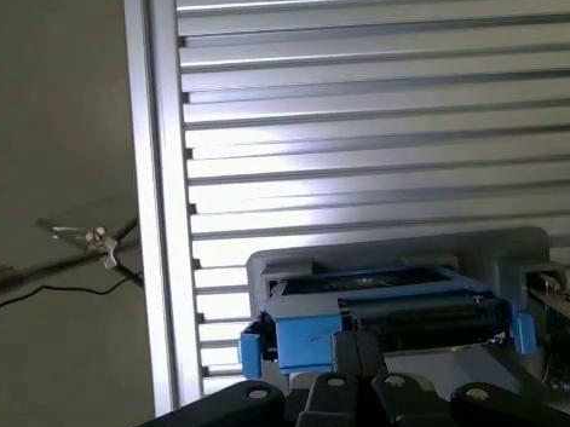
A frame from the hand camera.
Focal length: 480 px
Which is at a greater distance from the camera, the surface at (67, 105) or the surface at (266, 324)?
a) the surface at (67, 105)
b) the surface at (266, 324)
a
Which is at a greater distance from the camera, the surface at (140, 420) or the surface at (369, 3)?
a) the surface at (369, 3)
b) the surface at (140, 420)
b
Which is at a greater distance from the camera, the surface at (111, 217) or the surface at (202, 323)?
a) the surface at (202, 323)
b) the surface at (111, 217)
b
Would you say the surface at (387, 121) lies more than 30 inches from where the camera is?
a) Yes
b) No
b
